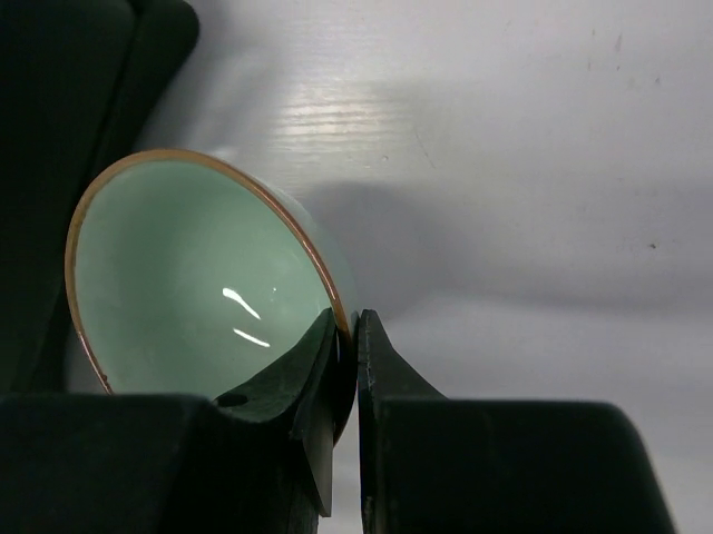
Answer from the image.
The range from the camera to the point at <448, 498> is 1.2 in.
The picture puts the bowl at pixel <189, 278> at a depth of 7.3 in.
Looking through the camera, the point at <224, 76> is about 8.9 in away.
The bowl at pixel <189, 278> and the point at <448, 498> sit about 6.9 in from each other.
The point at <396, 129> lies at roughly 8.3 in from the camera.
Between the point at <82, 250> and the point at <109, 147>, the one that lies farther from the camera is the point at <109, 147>.
